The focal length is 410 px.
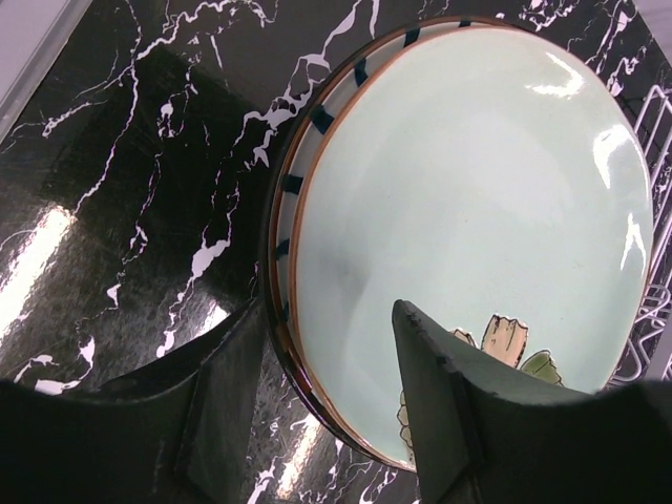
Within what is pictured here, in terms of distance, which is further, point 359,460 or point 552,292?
point 359,460

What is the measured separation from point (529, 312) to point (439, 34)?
0.143 meters

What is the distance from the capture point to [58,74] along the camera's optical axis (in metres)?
0.200

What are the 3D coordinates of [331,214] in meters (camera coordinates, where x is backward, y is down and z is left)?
(-0.157, -0.016, 0.002)

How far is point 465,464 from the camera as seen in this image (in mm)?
70

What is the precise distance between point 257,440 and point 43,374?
0.433 ft

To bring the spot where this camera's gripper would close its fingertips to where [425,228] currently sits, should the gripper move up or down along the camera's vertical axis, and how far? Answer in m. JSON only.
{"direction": "up", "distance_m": 0.032}

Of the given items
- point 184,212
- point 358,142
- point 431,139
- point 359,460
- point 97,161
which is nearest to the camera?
point 358,142

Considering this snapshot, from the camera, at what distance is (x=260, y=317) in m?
0.144

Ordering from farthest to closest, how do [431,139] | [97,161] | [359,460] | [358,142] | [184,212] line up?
[359,460] → [184,212] → [97,161] → [431,139] → [358,142]

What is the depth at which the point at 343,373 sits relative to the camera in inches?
6.53

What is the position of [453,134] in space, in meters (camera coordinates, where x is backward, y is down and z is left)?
(-0.184, -0.054, -0.052)

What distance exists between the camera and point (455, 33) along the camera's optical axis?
0.160 m

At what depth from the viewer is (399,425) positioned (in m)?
0.180

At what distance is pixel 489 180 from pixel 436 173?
3.3cm

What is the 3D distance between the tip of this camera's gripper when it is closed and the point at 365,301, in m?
0.029

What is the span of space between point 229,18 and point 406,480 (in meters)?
0.358

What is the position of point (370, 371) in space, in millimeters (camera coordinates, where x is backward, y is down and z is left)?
(-174, 49, -14)

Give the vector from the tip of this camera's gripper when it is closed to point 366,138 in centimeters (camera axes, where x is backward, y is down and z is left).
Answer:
(-1.0, -6.5, -1.3)

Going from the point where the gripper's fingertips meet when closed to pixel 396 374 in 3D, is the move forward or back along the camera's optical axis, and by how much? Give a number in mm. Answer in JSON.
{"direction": "forward", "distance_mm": 34}

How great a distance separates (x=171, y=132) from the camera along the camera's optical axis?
0.226 m

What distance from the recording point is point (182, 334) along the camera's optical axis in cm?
24.2

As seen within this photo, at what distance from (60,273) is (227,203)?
94 millimetres

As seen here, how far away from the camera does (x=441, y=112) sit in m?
0.176

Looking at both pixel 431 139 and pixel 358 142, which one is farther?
pixel 431 139

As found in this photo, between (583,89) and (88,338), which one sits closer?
(583,89)

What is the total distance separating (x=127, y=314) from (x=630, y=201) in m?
0.280
